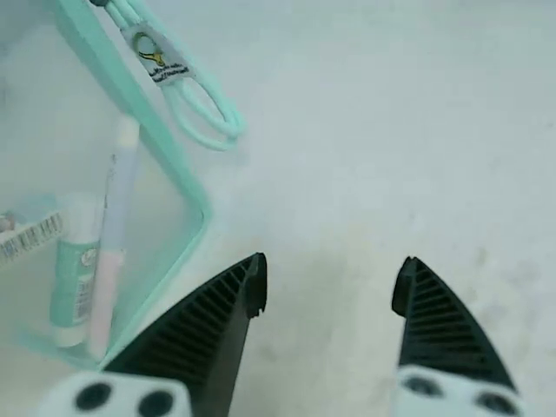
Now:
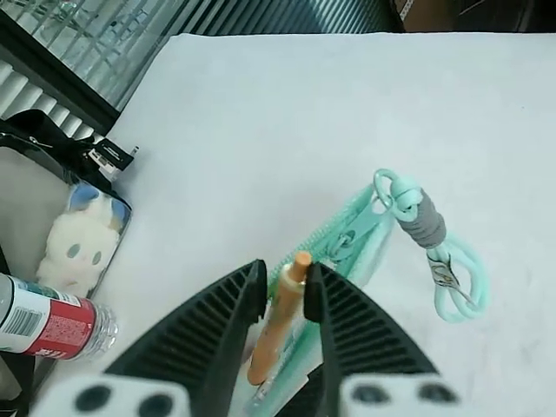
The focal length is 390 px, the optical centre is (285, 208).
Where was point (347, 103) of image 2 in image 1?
[252, 50]
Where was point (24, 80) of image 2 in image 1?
out of view
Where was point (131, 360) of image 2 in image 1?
on the gripper
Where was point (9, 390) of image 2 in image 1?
out of view
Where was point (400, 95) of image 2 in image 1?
[307, 44]
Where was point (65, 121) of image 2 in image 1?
out of view
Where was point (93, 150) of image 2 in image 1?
out of view
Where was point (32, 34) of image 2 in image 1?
out of view
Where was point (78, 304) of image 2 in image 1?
out of view
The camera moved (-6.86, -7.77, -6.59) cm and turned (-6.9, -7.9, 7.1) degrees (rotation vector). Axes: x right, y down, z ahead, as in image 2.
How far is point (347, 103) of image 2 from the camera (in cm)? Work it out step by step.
Match in image 1: (252, 50)
Lens distortion: small
With the camera's turn undone = (252, 50) rotated by (6.9, 7.9, -7.1) degrees = (282, -4)
Shift in y = -4 - 103 = -107 px
Pixels from centre = -4 - 208 = -212 px
Depth = (focal length · move down - pixels from centre · move ahead) / shift = (390 · (-7.77) - (-212) · (-6.59)) / (-107) = (-3030.3 - 1397.08) / (-107) = -4427.38 / (-107) = 41.4 cm
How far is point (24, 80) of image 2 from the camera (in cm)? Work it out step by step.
Match in image 1: out of view, so can't triangulate
Depth by eye ≈ 52.4 cm
